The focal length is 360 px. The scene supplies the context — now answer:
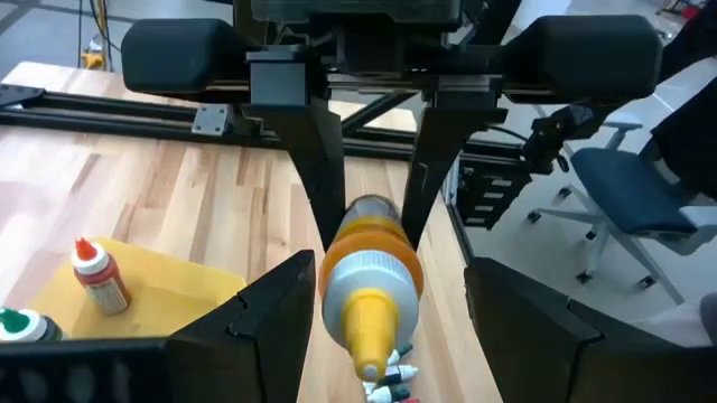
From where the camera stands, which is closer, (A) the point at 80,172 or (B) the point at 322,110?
(B) the point at 322,110

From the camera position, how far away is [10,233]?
445mm

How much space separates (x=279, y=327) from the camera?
0.070m

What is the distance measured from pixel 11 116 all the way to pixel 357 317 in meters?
0.724

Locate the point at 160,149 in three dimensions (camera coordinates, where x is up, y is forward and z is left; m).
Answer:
(0.091, 0.592, 0.330)

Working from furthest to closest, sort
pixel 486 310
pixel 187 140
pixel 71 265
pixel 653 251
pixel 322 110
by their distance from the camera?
1. pixel 653 251
2. pixel 187 140
3. pixel 71 265
4. pixel 322 110
5. pixel 486 310

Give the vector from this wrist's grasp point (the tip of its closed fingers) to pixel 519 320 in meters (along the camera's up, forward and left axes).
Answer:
(-0.006, -0.032, -0.024)

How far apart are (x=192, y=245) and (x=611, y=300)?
195.8 cm

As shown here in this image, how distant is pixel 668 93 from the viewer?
342.1 centimetres

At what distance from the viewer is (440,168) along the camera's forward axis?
0.143 metres

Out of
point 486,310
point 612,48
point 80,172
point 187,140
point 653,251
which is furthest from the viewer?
point 653,251

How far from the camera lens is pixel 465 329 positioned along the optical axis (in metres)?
0.495

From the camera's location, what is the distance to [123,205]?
507 millimetres

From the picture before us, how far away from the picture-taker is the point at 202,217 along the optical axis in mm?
524

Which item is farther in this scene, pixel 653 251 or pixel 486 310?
pixel 653 251

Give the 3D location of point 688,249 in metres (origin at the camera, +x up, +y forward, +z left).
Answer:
(-0.186, 1.510, -1.374)

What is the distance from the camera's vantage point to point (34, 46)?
2.055 m

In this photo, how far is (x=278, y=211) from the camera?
1.846 ft

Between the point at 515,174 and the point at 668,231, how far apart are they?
4.031ft

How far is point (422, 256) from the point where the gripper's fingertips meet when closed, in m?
0.467

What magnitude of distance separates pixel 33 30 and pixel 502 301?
10.026ft

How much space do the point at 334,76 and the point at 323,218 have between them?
60 millimetres

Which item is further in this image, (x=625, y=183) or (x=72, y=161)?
(x=625, y=183)

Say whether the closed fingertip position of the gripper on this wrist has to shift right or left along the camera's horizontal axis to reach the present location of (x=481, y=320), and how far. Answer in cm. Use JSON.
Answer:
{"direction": "right", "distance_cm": 2.1}

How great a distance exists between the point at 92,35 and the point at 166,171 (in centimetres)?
239.9

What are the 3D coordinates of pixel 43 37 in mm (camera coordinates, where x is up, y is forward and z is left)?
(992, 2127, 1885)

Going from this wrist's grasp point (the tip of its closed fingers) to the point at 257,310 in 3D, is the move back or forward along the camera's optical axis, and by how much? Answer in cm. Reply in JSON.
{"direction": "back", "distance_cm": 4.2}
